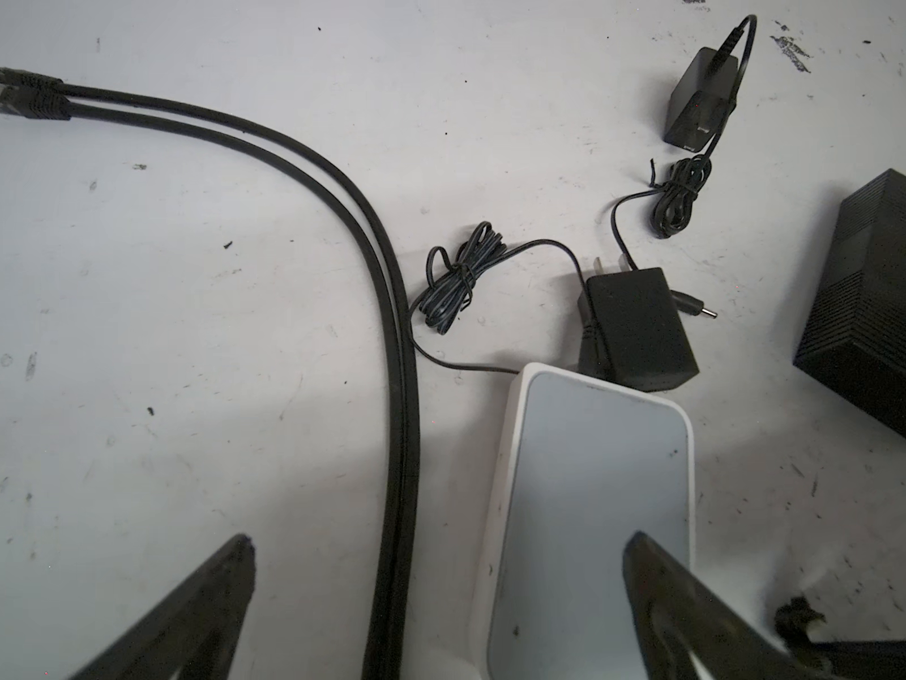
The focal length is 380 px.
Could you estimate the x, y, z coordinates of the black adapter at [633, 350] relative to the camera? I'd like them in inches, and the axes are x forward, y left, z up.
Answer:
(6.4, -3.3, -0.3)
